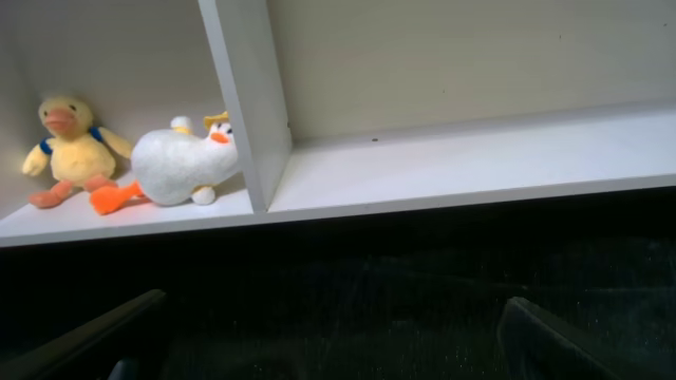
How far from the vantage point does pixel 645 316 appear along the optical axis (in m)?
0.294

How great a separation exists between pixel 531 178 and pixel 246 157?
268mm

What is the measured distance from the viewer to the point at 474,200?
1.059 feet

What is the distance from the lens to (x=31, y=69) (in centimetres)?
42.2

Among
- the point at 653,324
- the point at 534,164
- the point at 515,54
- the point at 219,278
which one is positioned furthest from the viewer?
the point at 515,54

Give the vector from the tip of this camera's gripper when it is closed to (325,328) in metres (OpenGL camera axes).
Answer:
(-0.010, -0.092, -0.212)

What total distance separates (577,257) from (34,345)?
556mm

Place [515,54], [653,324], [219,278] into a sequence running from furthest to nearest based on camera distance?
[515,54], [219,278], [653,324]

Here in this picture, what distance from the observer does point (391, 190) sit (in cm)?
33.9

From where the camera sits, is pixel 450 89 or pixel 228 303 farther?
pixel 450 89

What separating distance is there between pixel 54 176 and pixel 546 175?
1.829 ft

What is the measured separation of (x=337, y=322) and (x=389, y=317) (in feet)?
0.156

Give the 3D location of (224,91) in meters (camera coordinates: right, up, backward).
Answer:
(-0.090, 0.083, -0.279)

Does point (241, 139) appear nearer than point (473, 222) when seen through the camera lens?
Yes

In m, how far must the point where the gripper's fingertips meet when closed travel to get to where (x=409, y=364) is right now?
0.211

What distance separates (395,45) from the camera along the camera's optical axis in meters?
0.433

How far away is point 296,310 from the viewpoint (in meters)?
0.334

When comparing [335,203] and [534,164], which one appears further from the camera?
[534,164]

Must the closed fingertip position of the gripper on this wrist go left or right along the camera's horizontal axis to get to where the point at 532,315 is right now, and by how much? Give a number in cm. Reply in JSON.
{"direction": "right", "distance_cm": 4.7}

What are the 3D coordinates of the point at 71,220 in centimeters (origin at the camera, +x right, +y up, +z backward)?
(-27.2, -2.7, -35.3)

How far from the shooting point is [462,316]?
1.008 feet

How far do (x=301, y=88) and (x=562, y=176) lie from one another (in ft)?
1.037

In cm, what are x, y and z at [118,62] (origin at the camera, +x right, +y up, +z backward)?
(-26.6, 16.0, -42.0)

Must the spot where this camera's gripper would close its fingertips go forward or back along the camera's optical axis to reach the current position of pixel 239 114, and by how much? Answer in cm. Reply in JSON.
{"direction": "forward", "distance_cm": 19.0}

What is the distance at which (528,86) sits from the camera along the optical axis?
45.5 centimetres

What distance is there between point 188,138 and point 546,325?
12.90 inches

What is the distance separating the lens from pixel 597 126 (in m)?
0.418
